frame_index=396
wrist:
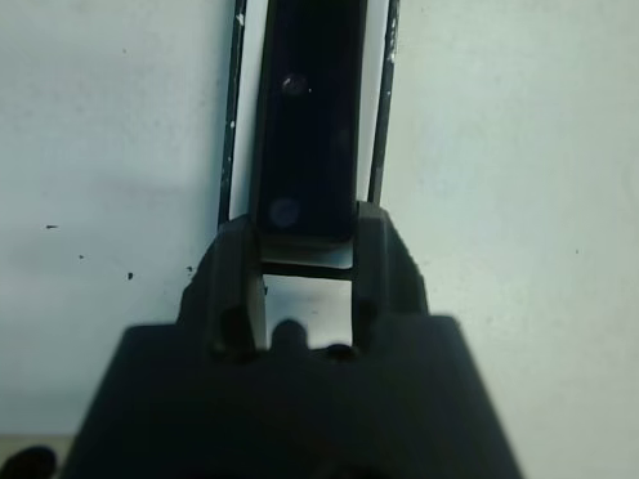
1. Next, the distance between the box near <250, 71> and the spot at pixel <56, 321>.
11.9 centimetres
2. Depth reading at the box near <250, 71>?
12.1 centimetres
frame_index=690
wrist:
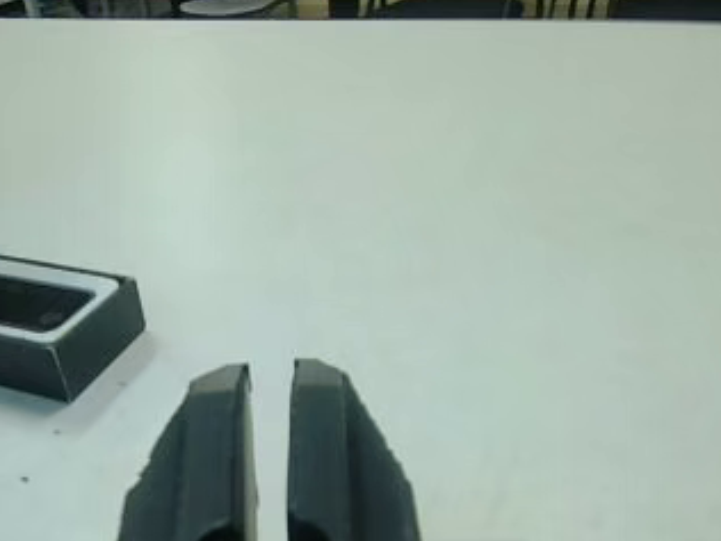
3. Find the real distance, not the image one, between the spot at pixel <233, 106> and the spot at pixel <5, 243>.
22.1 centimetres
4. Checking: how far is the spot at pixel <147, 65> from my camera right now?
60.9 centimetres
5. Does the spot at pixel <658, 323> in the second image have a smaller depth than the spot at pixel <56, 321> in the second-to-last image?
nope
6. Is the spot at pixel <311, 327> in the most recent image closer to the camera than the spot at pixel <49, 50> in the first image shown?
nope
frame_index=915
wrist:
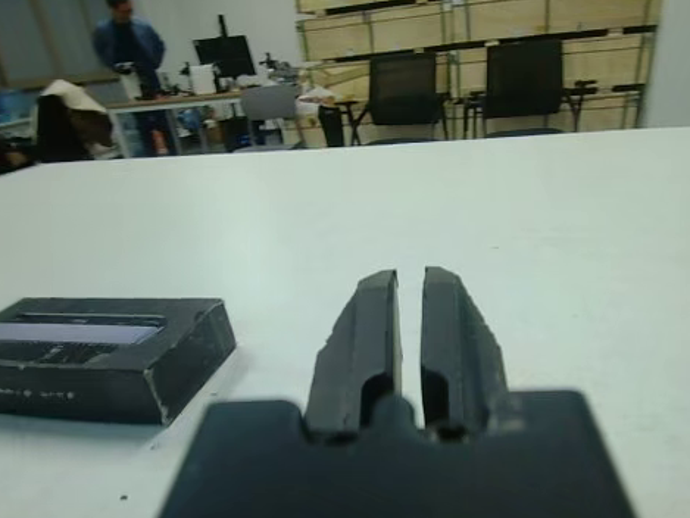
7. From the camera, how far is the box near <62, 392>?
18.5 centimetres
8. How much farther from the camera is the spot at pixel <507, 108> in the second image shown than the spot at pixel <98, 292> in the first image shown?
32.2 centimetres
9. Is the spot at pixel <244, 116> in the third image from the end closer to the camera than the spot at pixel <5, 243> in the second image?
yep
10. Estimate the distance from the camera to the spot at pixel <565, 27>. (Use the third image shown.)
246.8 centimetres
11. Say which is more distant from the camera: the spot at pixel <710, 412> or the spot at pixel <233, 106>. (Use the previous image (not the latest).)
the spot at pixel <233, 106>
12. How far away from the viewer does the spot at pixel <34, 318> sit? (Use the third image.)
22.6 centimetres
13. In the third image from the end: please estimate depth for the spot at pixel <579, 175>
16.2 centimetres
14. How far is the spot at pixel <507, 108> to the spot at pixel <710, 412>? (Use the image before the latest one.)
29.0 centimetres
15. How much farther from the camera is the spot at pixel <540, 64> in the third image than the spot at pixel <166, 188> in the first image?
229.5 centimetres
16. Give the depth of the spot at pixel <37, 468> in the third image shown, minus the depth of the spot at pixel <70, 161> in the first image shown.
2.8 centimetres
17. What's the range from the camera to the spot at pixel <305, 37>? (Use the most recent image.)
326.1 centimetres
